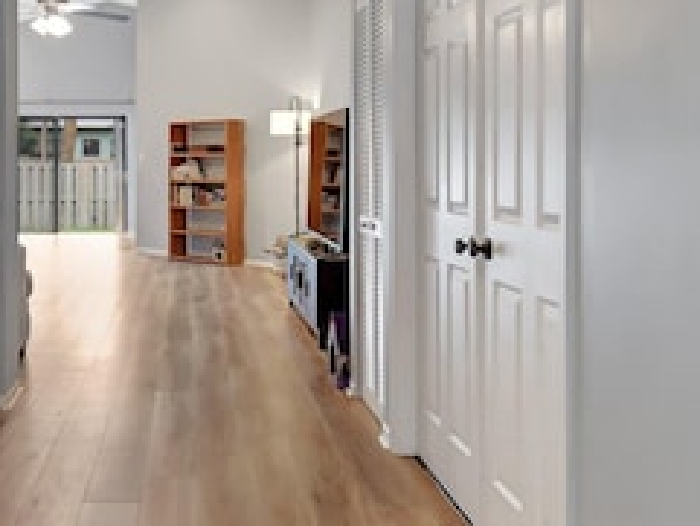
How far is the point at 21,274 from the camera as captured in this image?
4.70 metres

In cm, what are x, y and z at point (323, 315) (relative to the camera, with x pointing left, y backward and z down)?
(20, -571, 31)

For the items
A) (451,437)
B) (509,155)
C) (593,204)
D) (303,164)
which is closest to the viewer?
(593,204)

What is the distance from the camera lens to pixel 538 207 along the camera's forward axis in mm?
2509

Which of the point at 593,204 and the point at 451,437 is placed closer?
the point at 593,204

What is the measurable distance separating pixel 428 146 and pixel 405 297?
2.19 ft

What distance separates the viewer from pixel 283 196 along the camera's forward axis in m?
10.00

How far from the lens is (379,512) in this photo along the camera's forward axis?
3.29m

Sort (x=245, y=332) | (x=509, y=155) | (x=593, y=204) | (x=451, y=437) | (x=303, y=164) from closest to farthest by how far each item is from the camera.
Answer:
(x=593, y=204) < (x=509, y=155) < (x=451, y=437) < (x=245, y=332) < (x=303, y=164)

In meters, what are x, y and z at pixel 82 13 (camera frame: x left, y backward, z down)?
(3.83, -11.97, -3.57)

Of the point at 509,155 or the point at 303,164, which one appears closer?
the point at 509,155

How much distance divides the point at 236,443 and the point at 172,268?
5850 mm

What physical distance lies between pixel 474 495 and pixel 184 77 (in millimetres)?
7650

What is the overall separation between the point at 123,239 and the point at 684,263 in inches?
460

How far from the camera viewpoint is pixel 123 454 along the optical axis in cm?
369

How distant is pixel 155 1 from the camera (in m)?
9.77

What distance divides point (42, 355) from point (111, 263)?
469cm

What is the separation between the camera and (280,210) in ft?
32.9

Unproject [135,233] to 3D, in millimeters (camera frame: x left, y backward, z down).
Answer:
(2768, -11106, -367)

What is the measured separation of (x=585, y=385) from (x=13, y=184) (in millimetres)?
3216

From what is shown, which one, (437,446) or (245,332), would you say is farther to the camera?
(245,332)

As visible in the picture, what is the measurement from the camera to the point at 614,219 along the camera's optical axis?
191 centimetres

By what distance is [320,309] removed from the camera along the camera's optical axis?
18.9ft
